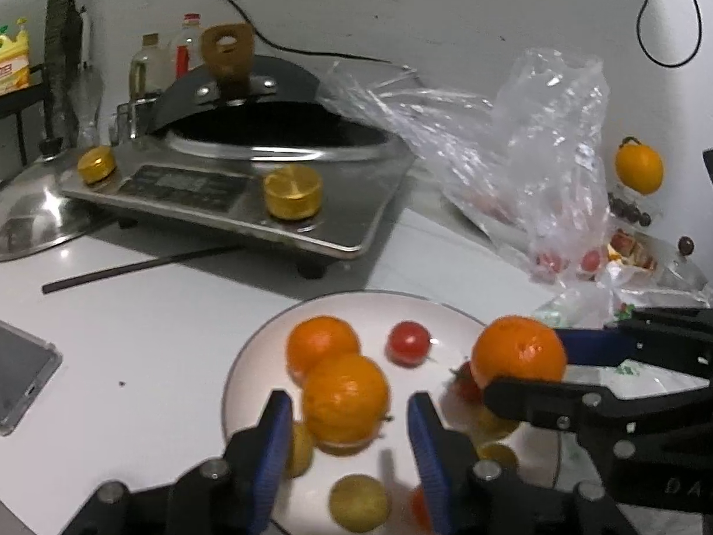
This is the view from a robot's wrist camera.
(1) Locate the white plate with one point.
Solution: (247, 403)
(2) Measure the width of the red tomato seen at (408, 343) from the image. Give it in cm. No need to be exact.
Solution: 3 cm
